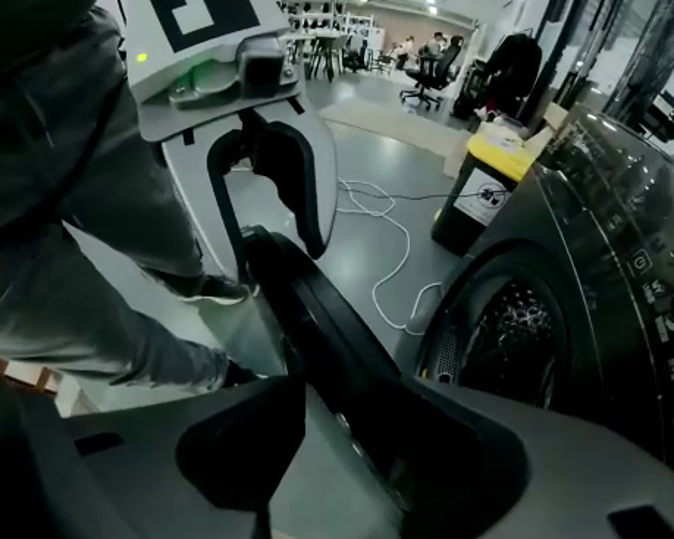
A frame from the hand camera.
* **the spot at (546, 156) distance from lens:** 25 cm
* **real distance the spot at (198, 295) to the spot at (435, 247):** 114 cm
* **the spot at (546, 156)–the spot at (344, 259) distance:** 84 cm
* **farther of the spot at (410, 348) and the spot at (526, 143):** the spot at (526, 143)
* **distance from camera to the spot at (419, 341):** 82 cm
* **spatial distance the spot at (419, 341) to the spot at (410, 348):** 5 cm
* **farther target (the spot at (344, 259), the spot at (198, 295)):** the spot at (344, 259)
